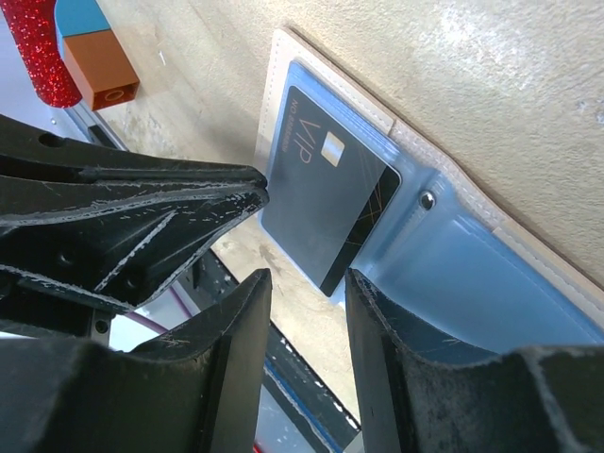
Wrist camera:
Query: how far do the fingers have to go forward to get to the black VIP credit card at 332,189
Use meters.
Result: 0.020
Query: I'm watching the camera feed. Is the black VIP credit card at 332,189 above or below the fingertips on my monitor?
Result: Above.
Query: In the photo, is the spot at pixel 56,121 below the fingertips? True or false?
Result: False.
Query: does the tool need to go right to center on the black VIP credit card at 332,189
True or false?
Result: True.
